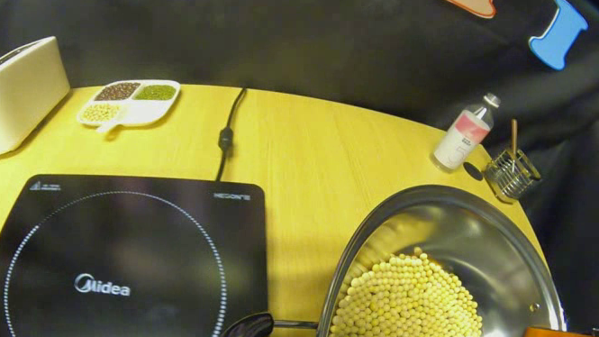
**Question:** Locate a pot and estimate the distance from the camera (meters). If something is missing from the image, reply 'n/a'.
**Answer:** (502, 266), 0.20 m

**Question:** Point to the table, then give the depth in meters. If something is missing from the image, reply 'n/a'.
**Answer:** (304, 149), 0.41 m

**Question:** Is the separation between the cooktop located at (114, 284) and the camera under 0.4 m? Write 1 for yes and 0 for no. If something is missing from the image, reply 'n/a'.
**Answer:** 1

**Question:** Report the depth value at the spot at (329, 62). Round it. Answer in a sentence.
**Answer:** The distance from the camera to the spot at (329, 62) is 0.49 m.

